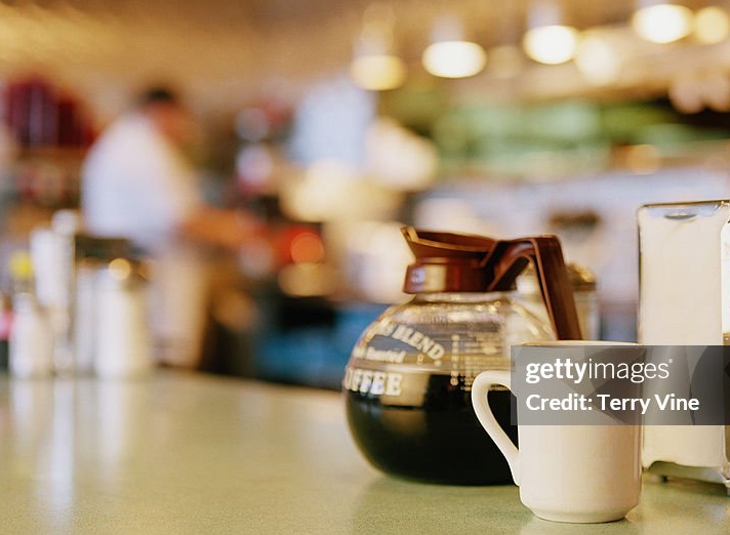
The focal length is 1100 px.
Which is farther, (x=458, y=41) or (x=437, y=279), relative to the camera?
(x=458, y=41)

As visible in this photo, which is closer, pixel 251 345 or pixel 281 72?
pixel 251 345

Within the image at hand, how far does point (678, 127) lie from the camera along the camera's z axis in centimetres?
523

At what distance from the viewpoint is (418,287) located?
3.41 feet

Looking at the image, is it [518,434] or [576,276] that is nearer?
[518,434]

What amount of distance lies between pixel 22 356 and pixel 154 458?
1.00 metres

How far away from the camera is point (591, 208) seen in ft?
18.5

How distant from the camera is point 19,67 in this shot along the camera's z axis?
637 cm

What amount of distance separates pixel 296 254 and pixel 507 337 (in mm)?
5786

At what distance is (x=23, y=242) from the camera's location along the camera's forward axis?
2.58m

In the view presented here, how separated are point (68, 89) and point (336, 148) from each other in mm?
1648

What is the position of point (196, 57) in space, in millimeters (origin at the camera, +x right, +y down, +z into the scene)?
(-1079, -1343, 7105)

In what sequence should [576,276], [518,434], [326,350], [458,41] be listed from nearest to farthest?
[518,434], [576,276], [458,41], [326,350]

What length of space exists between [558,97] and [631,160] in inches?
23.4

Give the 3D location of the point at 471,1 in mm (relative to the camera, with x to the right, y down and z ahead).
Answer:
(579, -1452, 5992)

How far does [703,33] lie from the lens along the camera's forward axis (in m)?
4.96

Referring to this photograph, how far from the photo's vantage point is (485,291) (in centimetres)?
103

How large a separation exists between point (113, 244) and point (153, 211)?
374cm

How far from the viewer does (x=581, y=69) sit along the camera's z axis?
5495 mm

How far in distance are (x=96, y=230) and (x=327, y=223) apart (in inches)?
62.7

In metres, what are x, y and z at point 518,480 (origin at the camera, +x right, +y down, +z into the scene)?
(0.12, 0.17, 0.87)

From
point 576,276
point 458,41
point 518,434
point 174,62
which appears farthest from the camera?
point 174,62

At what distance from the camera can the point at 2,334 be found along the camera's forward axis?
2262 millimetres
